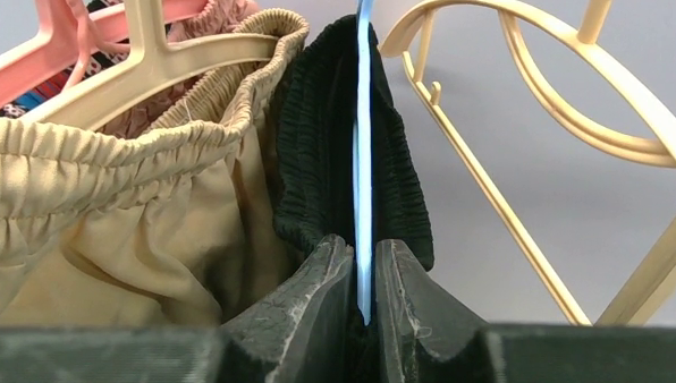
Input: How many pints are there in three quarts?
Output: There are six pints in three quarts.
Input: Straight-line distance, the surface at (214,5) to the surface at (634,61) in cm? Format: JSON
Output: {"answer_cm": 34.0}
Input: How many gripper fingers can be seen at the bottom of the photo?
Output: Two gripper fingers can be seen.
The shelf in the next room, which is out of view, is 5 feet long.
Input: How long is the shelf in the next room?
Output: 5 feet
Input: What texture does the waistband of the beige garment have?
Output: It is gathered and wrinkled, like an elastic waistband.
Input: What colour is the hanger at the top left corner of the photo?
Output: Pink
Input: What's the 3D distance the surface at (108,307) to the surface at (131,314) in cm? Format: JSON
Output: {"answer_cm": 1.2}
Input: Looking at this photo, what's the depth of the surface at (239,180) in cm? Format: JSON
Output: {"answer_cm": 27.3}
Input: For the log: distance between the beige shorts near (89,226) and the surface at (526,265) in cm? Format: JSON
Output: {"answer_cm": 51.0}
